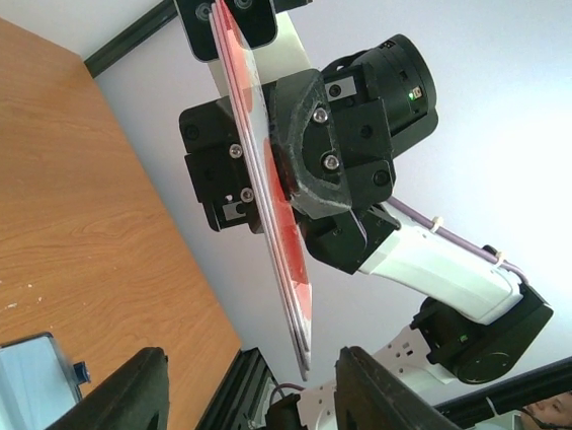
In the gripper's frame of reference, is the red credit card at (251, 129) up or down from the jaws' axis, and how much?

up by 5.4 cm

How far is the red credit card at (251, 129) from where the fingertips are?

5.7 cm

